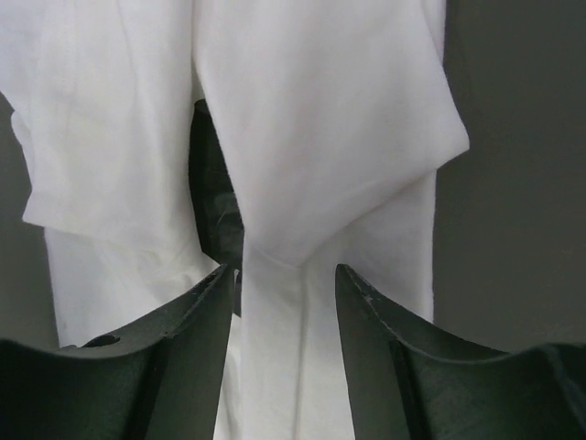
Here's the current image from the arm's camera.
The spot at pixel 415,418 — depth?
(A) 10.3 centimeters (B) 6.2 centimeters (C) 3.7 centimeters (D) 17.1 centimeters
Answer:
B
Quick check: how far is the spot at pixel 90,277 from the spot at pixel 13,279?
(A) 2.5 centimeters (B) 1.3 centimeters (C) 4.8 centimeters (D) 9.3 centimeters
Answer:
D
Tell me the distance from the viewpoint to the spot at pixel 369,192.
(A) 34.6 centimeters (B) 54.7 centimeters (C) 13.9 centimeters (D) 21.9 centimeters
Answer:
C
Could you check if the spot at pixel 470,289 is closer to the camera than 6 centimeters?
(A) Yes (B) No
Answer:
B
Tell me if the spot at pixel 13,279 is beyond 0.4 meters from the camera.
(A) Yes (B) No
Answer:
B
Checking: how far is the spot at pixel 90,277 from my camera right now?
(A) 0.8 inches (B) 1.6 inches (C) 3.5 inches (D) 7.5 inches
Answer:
D
